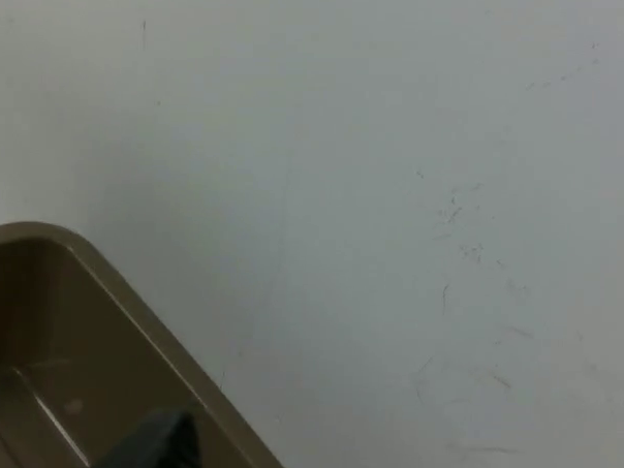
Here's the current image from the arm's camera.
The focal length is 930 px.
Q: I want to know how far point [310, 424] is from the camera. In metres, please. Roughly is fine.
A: Around 0.46 m
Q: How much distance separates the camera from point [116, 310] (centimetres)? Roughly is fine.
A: Around 52 cm
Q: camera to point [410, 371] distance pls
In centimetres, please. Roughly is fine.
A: Around 40 cm
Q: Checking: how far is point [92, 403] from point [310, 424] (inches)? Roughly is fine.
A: Around 6 in
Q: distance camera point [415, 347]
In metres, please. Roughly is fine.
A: Around 0.40 m
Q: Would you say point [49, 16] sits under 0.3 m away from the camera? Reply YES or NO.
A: NO
